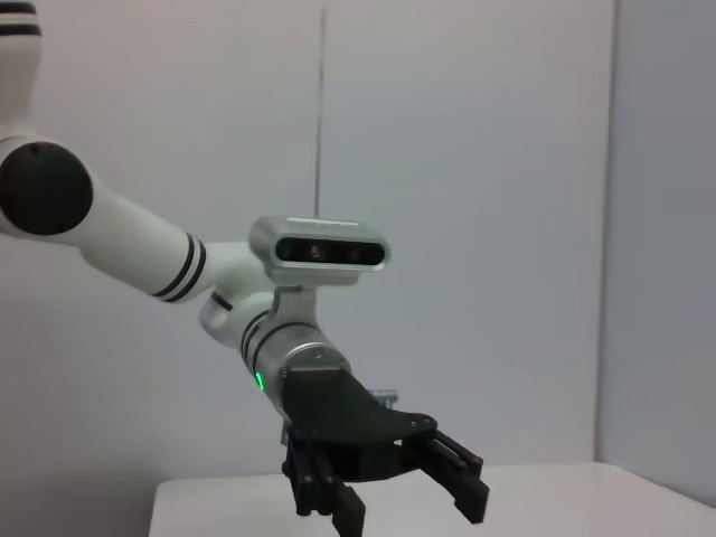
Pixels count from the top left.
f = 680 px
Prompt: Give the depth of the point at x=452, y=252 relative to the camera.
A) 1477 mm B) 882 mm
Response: B

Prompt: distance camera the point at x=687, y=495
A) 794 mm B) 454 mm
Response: A

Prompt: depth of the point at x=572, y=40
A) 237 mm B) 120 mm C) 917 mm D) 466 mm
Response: C

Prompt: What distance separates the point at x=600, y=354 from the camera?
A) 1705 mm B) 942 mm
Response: B

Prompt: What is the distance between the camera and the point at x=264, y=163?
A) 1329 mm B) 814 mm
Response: B

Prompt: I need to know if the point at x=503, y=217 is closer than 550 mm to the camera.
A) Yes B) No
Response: B

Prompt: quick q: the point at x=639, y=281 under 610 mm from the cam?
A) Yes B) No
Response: B

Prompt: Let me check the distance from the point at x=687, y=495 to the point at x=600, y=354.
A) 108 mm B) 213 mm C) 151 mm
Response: B

